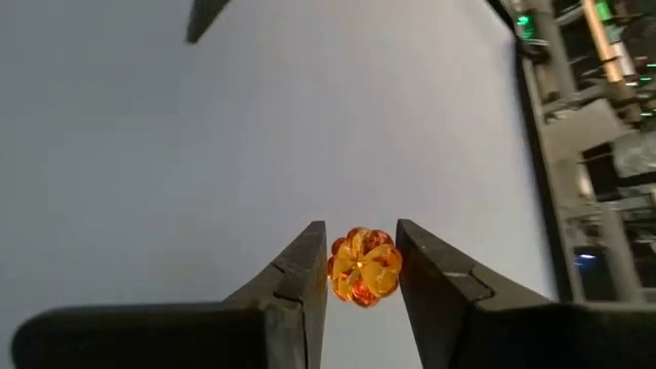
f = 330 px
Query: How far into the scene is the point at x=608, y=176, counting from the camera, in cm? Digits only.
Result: 260.6
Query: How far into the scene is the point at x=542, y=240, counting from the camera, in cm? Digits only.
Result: 39.8
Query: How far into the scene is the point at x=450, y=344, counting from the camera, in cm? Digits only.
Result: 6.6
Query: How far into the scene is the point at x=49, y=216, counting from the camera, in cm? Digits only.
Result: 10.2
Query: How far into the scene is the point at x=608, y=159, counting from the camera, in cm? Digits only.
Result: 264.2
